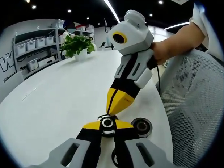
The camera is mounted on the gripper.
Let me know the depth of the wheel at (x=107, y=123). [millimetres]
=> I'd say 126 mm.
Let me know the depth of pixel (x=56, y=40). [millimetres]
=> I'd say 1605 mm.
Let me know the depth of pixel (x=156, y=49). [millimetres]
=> I'd say 127 mm.
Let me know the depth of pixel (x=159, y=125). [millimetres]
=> I'd say 121 mm.
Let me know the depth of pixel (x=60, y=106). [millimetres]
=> I'd say 174 mm.
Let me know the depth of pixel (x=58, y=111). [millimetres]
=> I'd say 157 mm.
